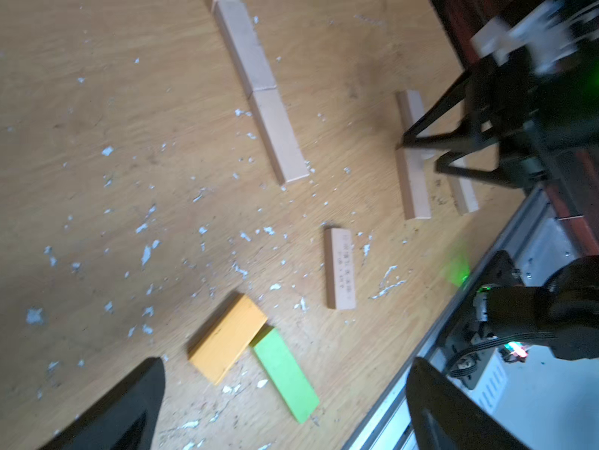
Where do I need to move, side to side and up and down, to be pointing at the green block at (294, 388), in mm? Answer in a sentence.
Move 13 mm right and 122 mm down.
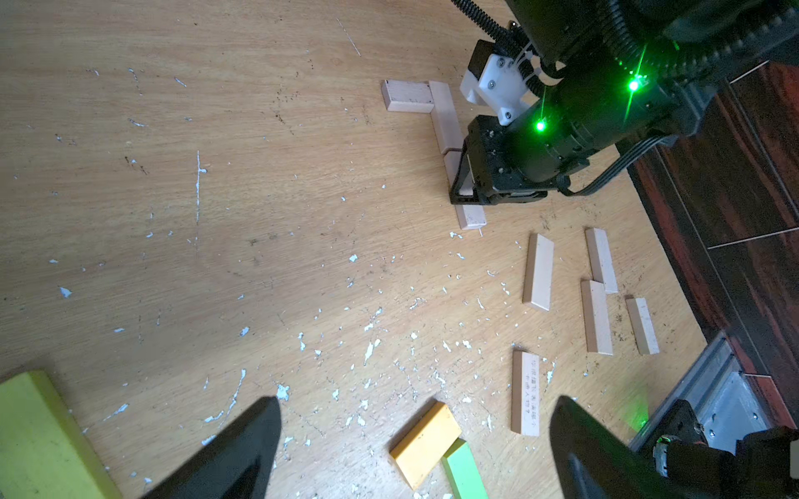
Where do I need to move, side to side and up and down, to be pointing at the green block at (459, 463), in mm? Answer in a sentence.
Move 44 mm right and 179 mm down.
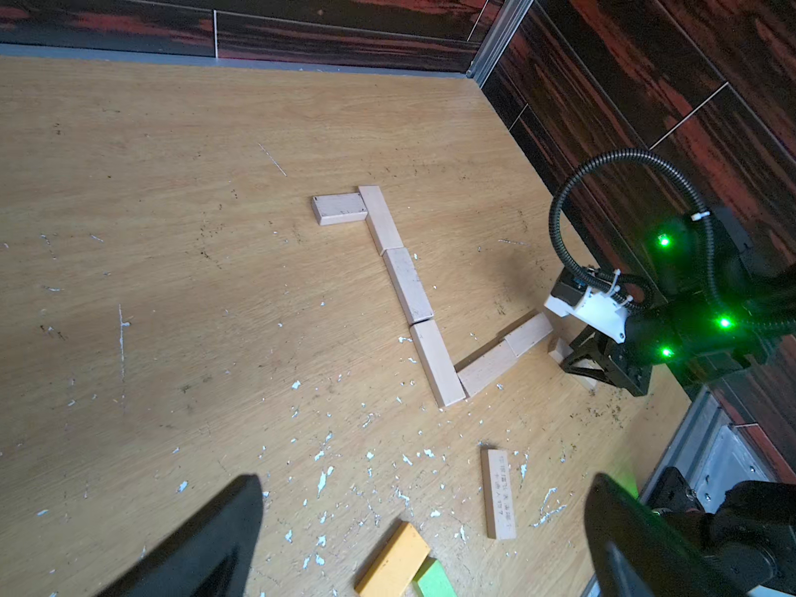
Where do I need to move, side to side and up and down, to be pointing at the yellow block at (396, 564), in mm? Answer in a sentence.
Move 16 mm left and 213 mm down.
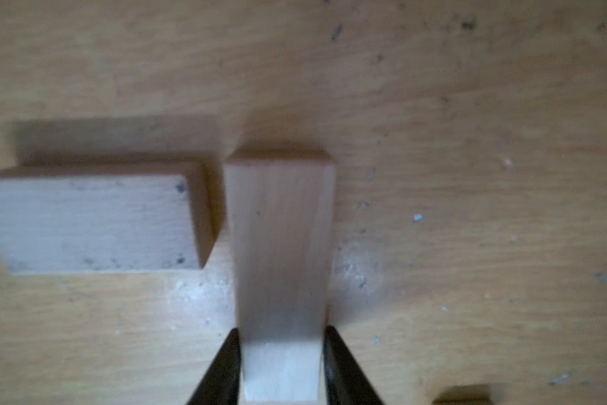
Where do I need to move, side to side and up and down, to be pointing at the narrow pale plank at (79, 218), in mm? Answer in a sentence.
Move 56 mm left and 56 mm up.
